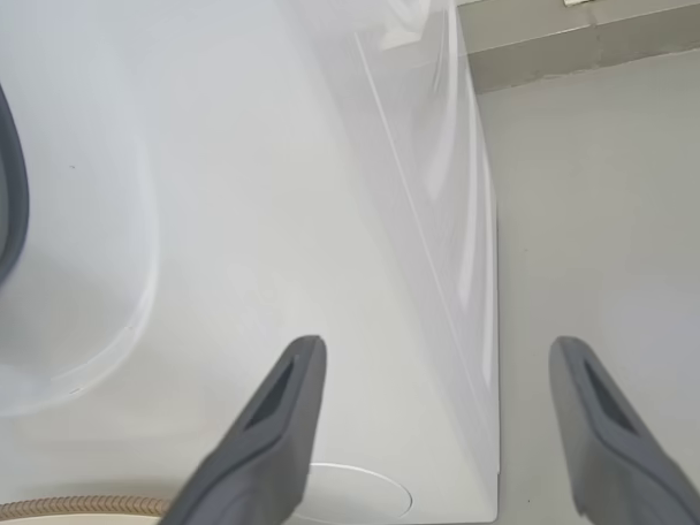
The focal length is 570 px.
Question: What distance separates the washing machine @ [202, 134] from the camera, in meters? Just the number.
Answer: 0.202

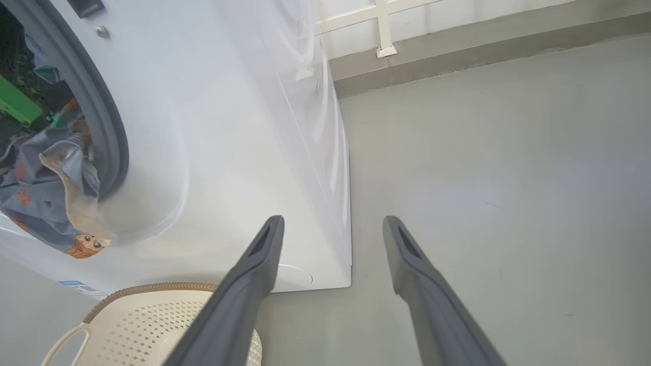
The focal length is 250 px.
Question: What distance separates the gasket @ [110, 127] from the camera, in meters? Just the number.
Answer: 0.219

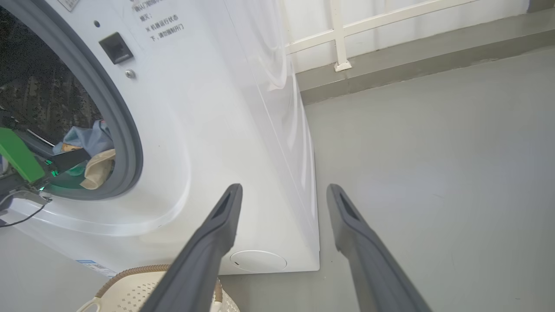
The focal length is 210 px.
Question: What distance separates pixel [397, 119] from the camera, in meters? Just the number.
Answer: 0.690

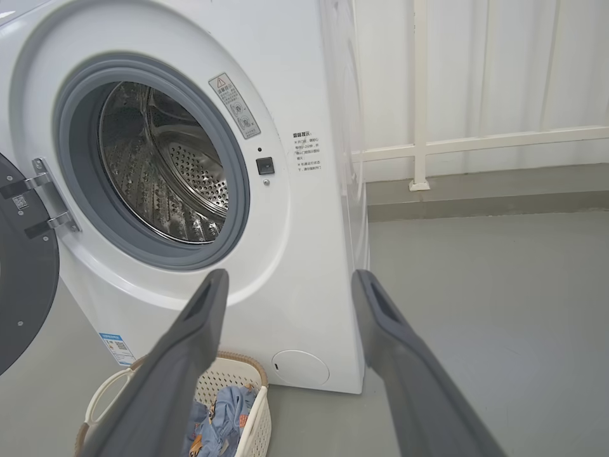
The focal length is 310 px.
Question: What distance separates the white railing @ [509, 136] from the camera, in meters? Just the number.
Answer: 1.032

